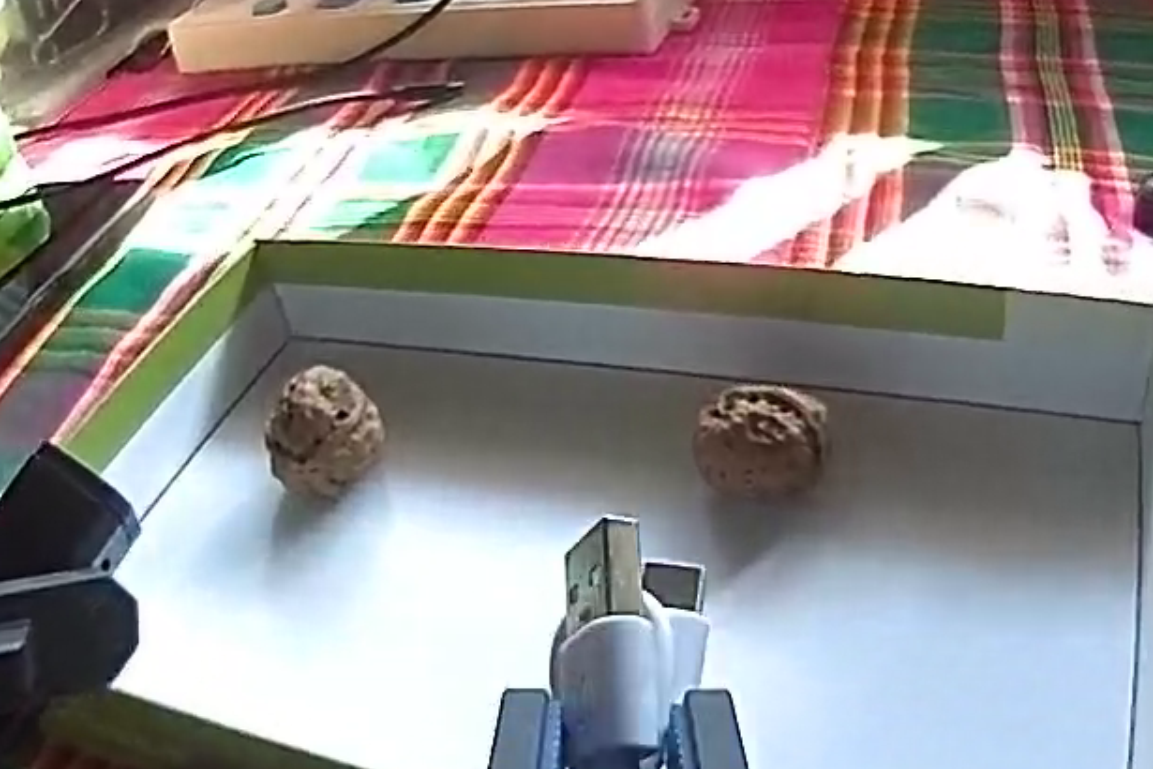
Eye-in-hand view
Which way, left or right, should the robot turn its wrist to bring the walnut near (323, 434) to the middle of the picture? left
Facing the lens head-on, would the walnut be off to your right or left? right
